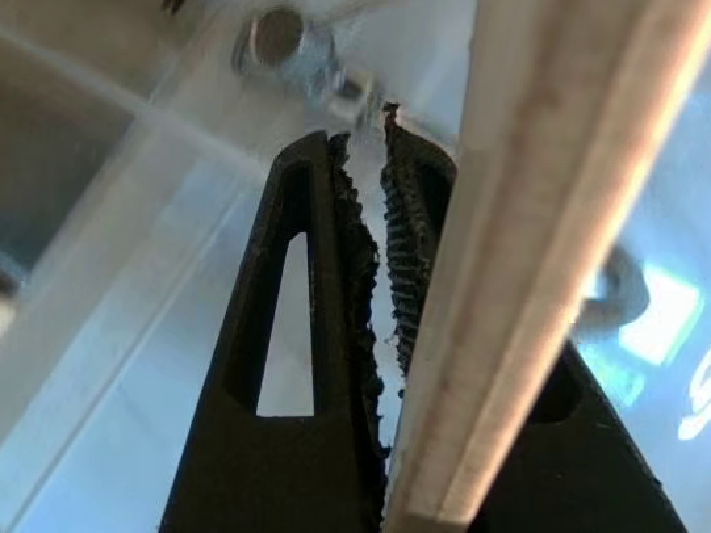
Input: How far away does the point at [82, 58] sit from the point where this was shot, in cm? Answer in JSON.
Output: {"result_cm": 59.4}
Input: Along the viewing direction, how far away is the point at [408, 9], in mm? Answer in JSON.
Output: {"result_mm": 713}
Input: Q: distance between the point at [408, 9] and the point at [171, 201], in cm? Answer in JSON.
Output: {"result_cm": 25.7}
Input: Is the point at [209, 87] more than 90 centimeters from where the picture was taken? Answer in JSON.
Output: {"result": false}
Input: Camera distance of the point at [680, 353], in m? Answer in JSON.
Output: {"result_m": 0.660}
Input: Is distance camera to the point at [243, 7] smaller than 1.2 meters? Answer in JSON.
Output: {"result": true}
